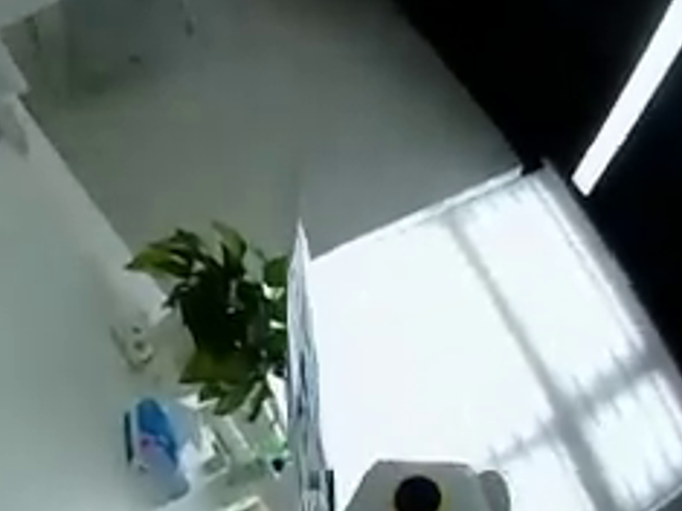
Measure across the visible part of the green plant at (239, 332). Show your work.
Real span: about 34.6 cm
Opposite edges: (192, 233), (268, 393)
Apparent span = sqrt((268 - 192)^2 + (393 - 233)^2) = 177 px
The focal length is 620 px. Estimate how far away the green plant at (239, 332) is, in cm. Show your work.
Distance from the camera = focal length * real span / apparent span = 620 * 34.6 / 177 = 121.2 cm
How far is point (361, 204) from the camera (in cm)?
273.6
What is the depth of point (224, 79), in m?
2.903
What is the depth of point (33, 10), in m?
2.358
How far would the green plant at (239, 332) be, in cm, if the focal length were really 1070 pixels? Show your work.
Distance from the camera = focal length * real span / apparent span = 1070 * 34.6 / 177 = 209.2 cm
